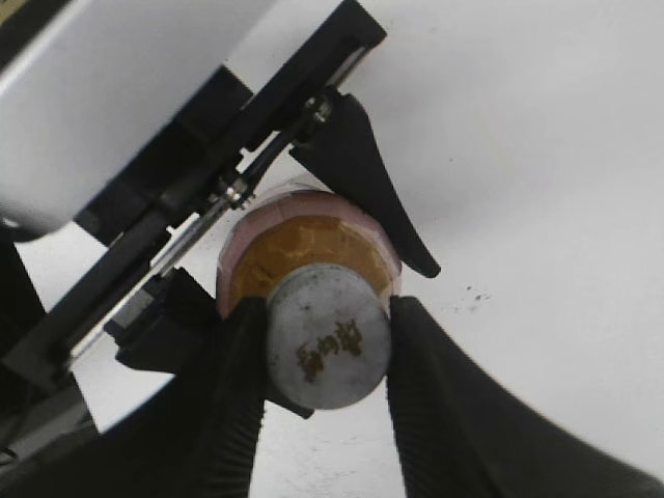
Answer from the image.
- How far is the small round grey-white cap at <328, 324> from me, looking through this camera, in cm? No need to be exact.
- 11 centimetres.
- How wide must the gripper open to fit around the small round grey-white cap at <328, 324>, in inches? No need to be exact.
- 1 inch.
